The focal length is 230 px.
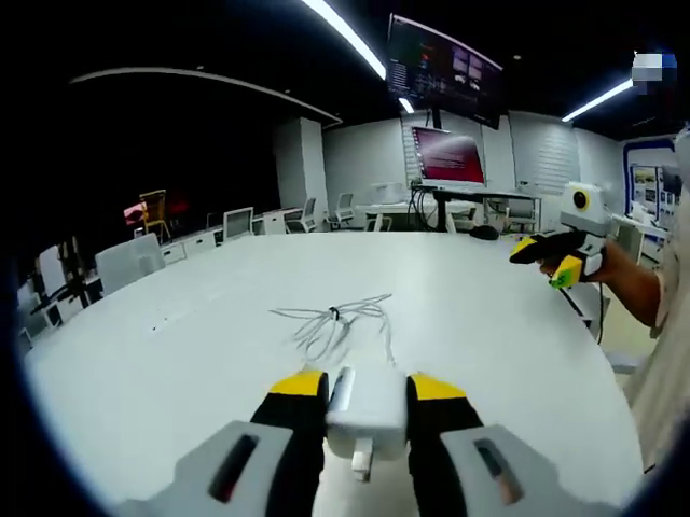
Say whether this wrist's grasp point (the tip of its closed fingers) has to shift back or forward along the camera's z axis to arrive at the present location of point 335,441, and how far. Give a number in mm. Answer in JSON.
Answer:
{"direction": "back", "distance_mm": 49}

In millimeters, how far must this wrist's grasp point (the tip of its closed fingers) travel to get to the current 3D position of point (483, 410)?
110

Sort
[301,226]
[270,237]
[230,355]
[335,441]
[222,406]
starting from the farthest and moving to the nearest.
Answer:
[301,226]
[270,237]
[230,355]
[222,406]
[335,441]

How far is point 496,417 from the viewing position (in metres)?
0.12

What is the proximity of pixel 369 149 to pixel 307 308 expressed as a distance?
4670 mm

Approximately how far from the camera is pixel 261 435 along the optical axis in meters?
0.05

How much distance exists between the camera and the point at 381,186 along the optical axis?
89.02 inches

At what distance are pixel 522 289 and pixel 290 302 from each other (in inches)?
14.25

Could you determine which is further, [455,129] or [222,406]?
[455,129]

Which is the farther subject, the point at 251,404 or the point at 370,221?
the point at 370,221

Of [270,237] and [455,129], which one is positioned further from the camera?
[455,129]

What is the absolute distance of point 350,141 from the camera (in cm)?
435.4

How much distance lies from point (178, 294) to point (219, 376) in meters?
0.36

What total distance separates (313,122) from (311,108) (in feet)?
1.53

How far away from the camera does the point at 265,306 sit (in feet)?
1.08

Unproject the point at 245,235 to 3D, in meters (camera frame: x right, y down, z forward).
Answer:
(-1.367, -0.354, 2.411)

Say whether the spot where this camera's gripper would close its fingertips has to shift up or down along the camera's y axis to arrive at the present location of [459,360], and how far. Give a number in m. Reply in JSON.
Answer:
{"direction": "down", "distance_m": 0.038}

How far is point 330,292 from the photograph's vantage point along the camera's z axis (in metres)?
0.36

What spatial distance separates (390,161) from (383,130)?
689 mm

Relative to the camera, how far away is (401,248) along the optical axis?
1.854 feet

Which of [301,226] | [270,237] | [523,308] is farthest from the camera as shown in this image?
[301,226]

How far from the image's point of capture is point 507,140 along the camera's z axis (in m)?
3.21

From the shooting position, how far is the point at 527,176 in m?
3.22

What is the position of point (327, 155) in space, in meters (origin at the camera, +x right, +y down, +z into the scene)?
(-0.769, -2.458, 4.632)

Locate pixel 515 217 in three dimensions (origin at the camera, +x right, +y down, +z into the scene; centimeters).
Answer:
(279.5, -87.8, 336.7)

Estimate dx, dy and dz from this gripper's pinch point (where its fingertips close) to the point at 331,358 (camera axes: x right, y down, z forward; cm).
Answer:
(-2.7, 4.1, 8.7)

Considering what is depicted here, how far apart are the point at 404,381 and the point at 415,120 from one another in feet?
15.79
